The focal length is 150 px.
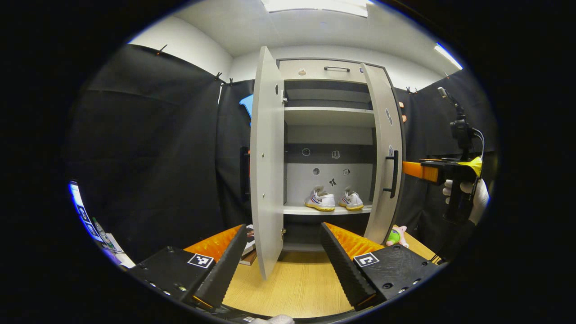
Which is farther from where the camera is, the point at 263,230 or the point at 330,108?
the point at 330,108

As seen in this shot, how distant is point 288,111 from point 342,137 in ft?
1.200

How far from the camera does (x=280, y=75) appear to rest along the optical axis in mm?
427

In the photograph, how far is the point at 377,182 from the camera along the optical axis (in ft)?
0.959

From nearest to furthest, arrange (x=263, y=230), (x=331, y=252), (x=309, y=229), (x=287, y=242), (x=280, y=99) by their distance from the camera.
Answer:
(x=331, y=252), (x=263, y=230), (x=280, y=99), (x=287, y=242), (x=309, y=229)

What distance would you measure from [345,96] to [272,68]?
1.490ft

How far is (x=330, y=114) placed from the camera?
544 millimetres

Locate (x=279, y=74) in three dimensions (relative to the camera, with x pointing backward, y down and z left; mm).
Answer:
(-413, -353, 27)

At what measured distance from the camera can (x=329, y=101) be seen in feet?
2.322

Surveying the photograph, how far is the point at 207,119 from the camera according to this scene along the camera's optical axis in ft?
2.735

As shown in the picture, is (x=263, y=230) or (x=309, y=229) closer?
(x=263, y=230)

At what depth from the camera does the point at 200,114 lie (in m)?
0.771

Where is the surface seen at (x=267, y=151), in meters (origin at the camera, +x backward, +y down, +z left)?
(-0.334, -0.033, 0.044)

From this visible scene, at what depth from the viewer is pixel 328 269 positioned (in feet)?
1.456

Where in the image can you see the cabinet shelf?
(313, 211)

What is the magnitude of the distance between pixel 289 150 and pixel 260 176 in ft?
1.620

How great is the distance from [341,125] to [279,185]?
507 mm

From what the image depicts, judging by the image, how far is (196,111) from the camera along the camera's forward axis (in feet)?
2.427
